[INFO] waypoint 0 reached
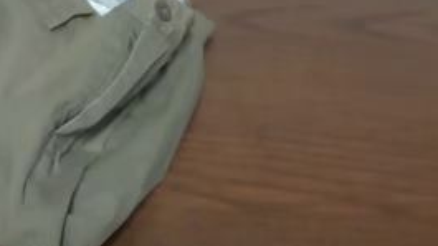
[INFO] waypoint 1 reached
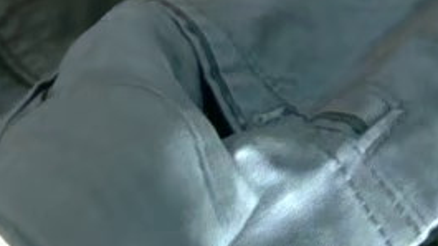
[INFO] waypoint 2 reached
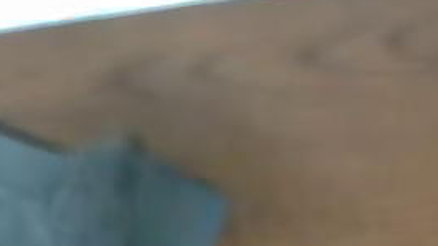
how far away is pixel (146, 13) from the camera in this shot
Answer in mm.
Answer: 612
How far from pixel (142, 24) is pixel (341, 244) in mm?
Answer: 318
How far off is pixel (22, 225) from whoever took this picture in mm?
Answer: 383
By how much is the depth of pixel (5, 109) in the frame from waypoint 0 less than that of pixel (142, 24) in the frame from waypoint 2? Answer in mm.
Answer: 293
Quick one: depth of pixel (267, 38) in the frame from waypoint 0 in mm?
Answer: 503
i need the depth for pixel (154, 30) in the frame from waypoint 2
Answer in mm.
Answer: 596
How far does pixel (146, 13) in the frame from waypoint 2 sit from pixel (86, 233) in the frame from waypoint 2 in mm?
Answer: 313
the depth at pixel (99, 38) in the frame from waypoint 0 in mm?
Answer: 358
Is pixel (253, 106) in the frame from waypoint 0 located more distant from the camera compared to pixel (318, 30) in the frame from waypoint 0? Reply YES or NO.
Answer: NO
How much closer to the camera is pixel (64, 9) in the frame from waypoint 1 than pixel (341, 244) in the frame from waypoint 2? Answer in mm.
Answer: 117
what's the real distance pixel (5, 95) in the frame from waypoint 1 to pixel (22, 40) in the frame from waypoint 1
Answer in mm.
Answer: 38
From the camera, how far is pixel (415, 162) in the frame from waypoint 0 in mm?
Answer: 383
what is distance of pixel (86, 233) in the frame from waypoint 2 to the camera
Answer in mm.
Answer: 375
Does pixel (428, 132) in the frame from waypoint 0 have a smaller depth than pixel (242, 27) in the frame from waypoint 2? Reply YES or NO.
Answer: YES
